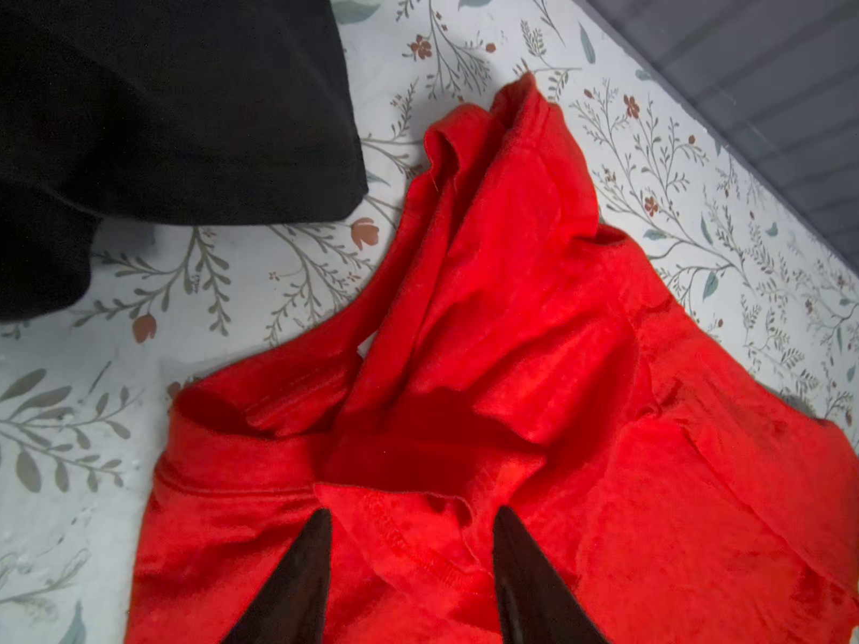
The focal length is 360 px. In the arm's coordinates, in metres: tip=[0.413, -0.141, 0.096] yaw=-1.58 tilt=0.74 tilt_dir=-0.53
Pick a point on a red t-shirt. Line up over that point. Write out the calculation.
Red t-shirt: pixel (540, 390)
Spot straight below the gripper: (349, 480)
Gap right in the picture ≈ 0.116 m
Gap up in the picture ≈ 0.032 m
Picture right, in the arm's axes = (cos(yaw), sin(yaw)) = (cos(-1.58), sin(-1.58)) = (-0.009, -1.000)
Picture up, in the arm's axes = (-sin(yaw), cos(yaw)) = (1.000, -0.009)
Move = gap right × picture right + gap up × picture up = 0.116 × (-0.009, -1.000) + 0.032 × (1.000, -0.009) = (0.031, -0.116) m
Goal = tip + move = (0.413, -0.141) + (0.031, -0.116) = (0.444, -0.257) m
Length of the move = √(0.031² + (-0.116)²) = 0.120 m
Lined up before moving (within 0.02 m)? 0.120 ≥ 0.02, so no
